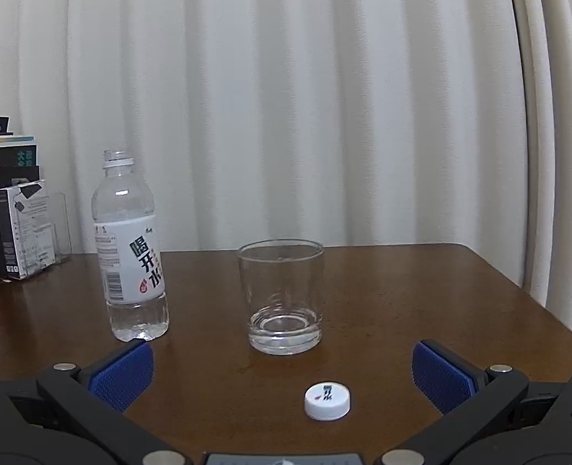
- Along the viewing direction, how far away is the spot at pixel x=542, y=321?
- 13.0in
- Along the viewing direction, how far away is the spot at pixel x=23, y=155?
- 25.2in
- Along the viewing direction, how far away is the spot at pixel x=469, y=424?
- 2.5in
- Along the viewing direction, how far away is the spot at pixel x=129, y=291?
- 13.6in
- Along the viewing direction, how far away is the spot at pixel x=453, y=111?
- 24.7in
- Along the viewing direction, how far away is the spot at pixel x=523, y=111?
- 23.9in
